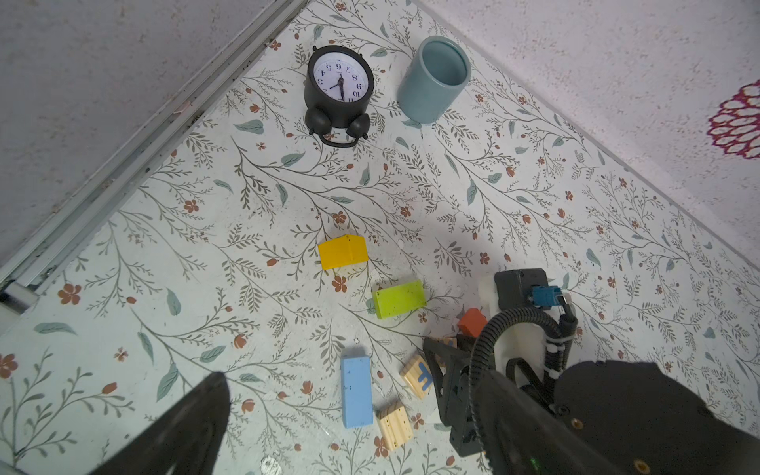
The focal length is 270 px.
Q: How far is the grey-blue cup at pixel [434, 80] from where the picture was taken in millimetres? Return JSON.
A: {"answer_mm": 327}
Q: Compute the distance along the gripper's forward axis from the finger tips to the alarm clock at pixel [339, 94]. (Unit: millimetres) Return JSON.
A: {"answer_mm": 319}
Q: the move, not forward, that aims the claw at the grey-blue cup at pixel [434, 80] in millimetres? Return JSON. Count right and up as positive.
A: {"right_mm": 98, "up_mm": 100}
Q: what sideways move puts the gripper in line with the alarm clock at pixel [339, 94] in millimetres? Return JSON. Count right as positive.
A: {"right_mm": -19}
